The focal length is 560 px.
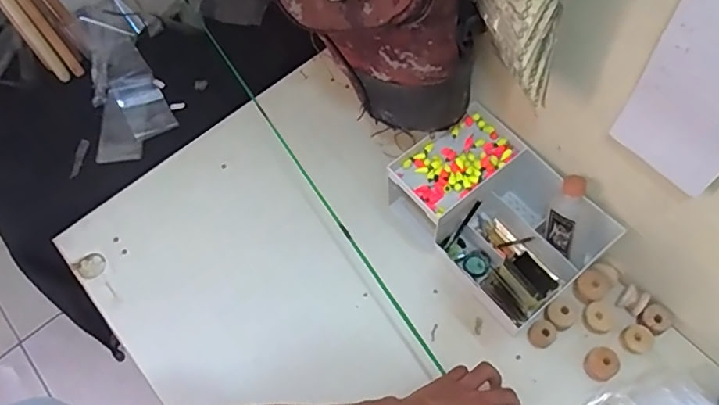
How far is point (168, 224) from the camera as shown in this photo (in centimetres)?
73.9

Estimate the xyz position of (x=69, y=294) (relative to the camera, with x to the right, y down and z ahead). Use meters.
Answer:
(-0.408, 0.129, 0.784)

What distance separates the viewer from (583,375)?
62.7 centimetres

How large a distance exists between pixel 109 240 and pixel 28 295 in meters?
0.987

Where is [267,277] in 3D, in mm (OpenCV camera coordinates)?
(-117, 95, 709)

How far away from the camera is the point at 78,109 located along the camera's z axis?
0.805 metres

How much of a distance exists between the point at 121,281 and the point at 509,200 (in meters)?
0.509

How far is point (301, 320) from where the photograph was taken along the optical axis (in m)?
0.681

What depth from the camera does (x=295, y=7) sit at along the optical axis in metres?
0.495

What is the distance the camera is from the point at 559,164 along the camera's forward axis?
2.040ft

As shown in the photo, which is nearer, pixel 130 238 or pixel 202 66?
pixel 130 238

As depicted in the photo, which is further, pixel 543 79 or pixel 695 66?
pixel 543 79

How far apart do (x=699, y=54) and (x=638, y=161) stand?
16.3cm

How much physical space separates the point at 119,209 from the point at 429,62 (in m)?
0.464

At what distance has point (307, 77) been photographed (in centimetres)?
82.9

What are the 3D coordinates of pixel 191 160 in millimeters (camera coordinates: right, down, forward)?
(-233, -58, 772)

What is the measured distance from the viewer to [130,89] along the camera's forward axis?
0.818 m

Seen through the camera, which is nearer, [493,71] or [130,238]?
[493,71]

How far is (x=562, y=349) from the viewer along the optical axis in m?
0.644

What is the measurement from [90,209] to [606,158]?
64.3 centimetres

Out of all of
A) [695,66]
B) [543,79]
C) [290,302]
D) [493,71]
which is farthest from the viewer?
[290,302]

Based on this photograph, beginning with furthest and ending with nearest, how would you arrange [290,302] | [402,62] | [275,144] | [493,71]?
[275,144] > [290,302] > [493,71] > [402,62]

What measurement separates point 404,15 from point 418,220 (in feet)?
0.985
